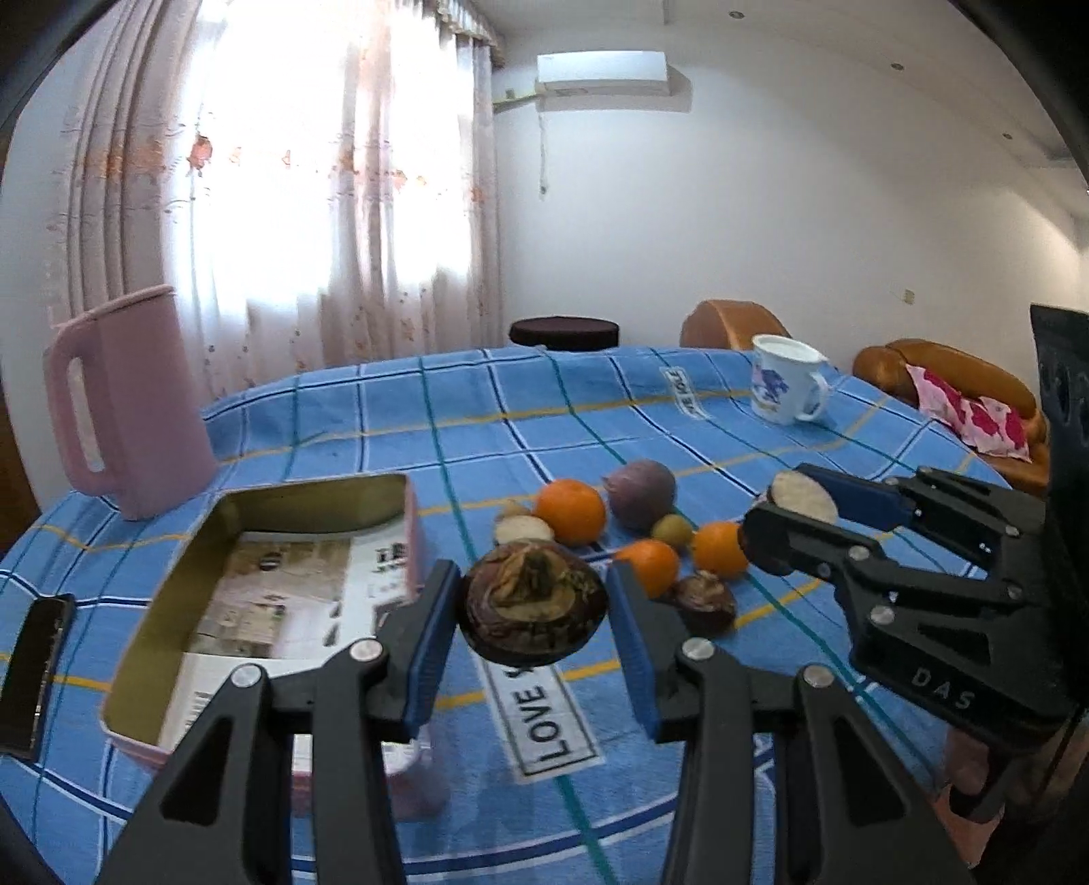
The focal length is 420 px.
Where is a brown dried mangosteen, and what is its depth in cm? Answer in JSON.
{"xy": [535, 603], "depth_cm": 10.4}
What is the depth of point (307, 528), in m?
0.27
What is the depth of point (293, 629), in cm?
19.5
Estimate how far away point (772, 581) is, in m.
0.23
